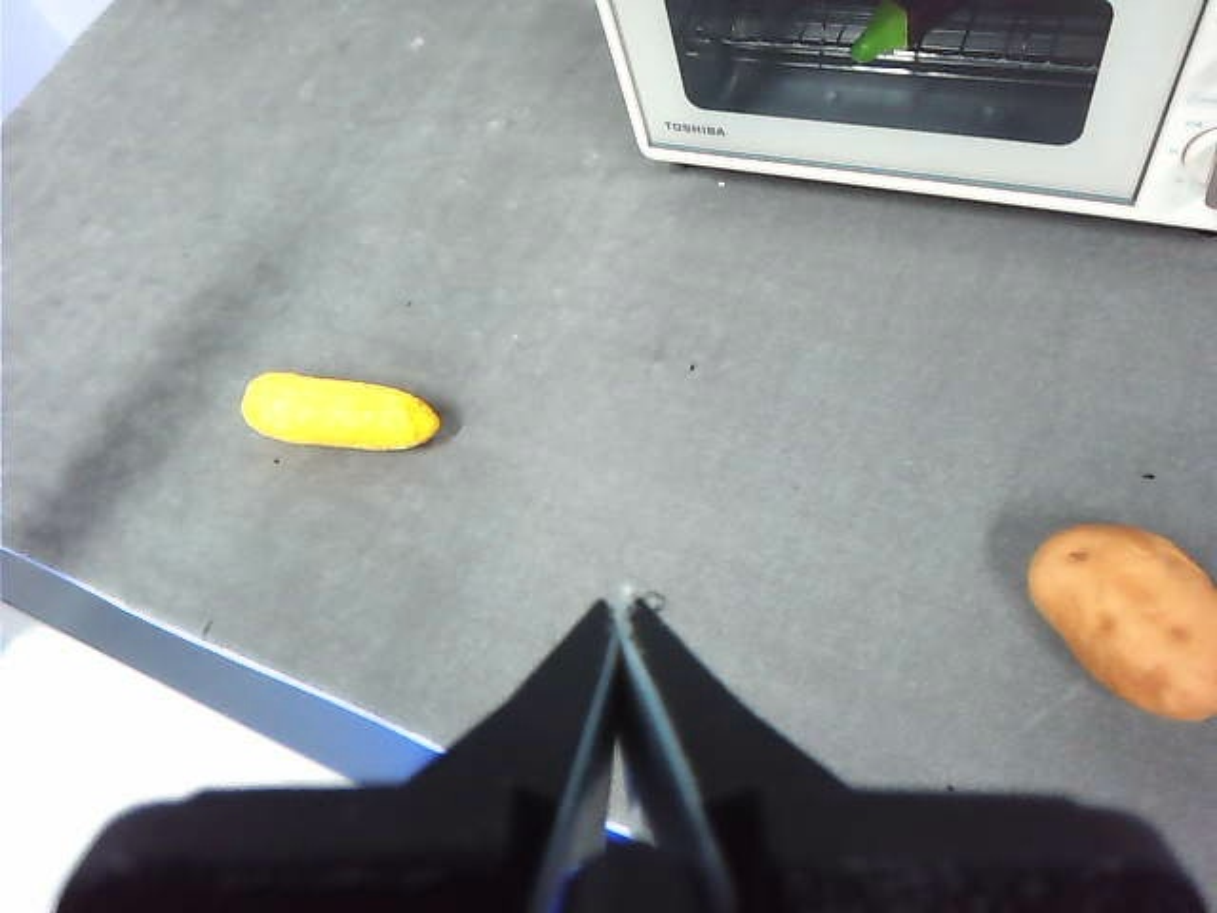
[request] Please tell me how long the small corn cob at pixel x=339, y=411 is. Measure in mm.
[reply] Approximately 130 mm.
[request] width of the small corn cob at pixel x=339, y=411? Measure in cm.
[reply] Close to 4.3 cm.
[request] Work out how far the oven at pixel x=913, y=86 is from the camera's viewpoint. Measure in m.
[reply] Looks like 0.466 m.
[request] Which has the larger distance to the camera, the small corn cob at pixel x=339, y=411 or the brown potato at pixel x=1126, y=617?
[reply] The small corn cob is the farther one.
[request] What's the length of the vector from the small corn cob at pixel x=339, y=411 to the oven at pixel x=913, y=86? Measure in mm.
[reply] It comes to 377 mm.
